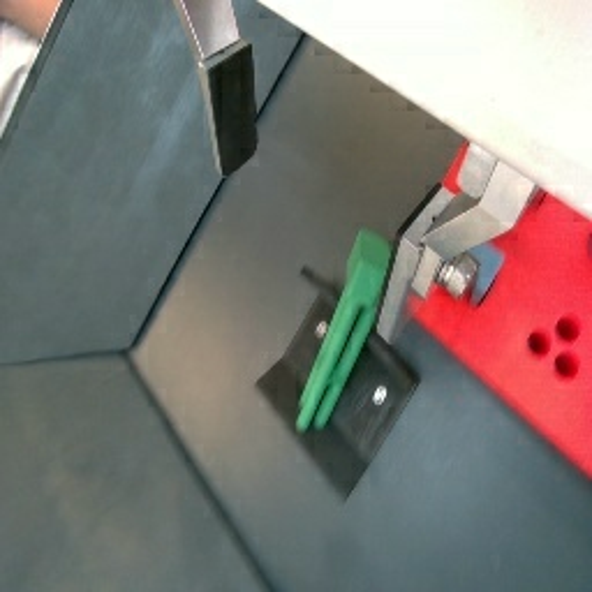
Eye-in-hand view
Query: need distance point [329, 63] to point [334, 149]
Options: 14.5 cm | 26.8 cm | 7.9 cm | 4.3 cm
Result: 7.9 cm
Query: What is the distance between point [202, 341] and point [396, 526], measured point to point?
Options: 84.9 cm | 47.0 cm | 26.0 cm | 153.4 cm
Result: 26.0 cm
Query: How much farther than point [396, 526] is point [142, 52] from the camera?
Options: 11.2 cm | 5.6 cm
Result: 5.6 cm
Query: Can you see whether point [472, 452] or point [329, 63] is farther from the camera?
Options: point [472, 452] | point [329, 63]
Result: point [329, 63]
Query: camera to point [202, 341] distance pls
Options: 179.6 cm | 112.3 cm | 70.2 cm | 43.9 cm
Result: 43.9 cm
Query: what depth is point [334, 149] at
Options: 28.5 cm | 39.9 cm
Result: 39.9 cm
